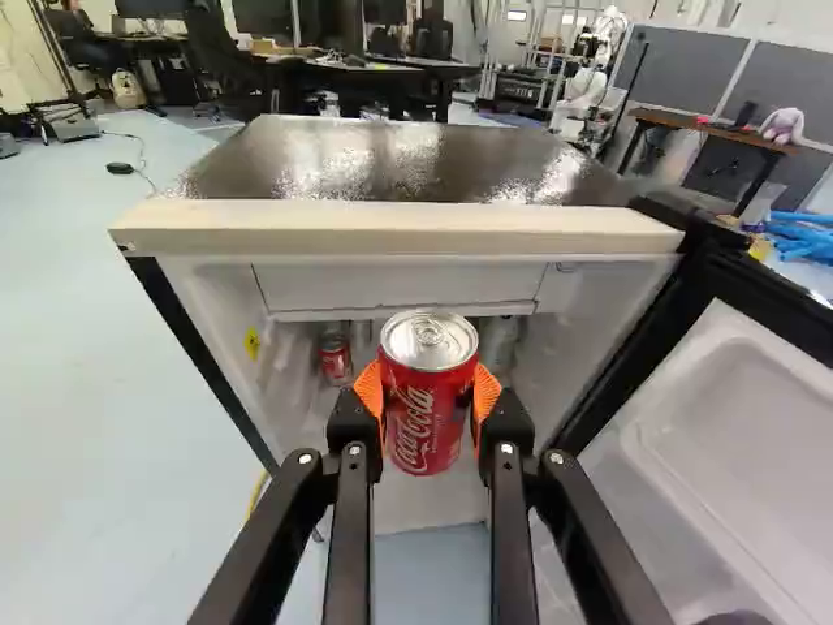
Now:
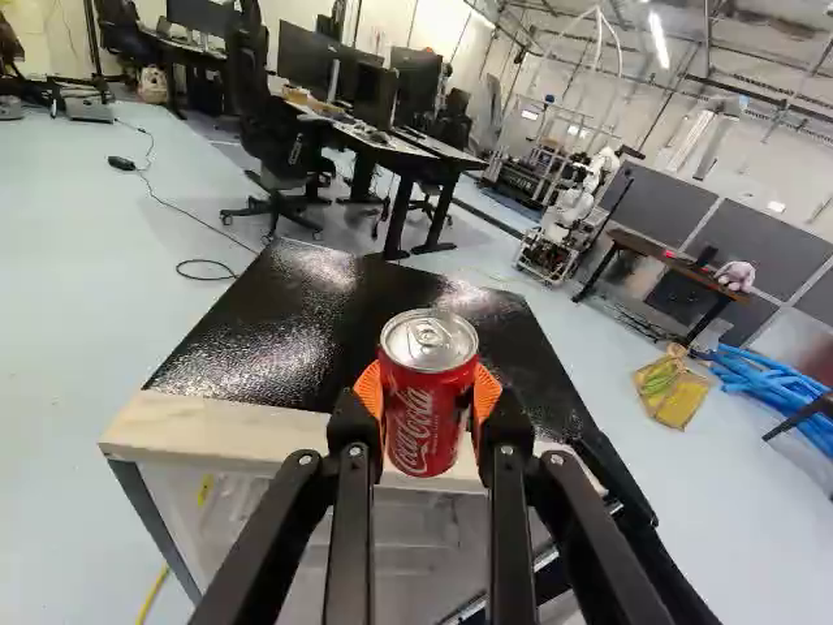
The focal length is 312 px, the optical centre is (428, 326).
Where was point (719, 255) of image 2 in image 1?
[759, 111]
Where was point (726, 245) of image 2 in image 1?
[766, 98]
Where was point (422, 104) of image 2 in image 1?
[393, 19]
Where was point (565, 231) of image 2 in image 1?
[580, 123]
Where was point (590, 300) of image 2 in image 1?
hidden
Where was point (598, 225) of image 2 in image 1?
[616, 110]
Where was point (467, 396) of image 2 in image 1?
on the gripper
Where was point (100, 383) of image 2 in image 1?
[157, 354]
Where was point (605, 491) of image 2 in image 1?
[681, 233]
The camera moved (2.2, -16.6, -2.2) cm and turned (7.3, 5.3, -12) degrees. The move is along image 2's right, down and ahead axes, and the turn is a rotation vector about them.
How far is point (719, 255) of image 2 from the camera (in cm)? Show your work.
In image 1: (759, 111)
Lens distortion: too large to triangulate
Estimated depth ≈ 254.2 cm
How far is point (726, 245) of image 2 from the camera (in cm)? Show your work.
In image 1: (766, 98)
Lens distortion: too large to triangulate
Estimated depth ≈ 249.0 cm
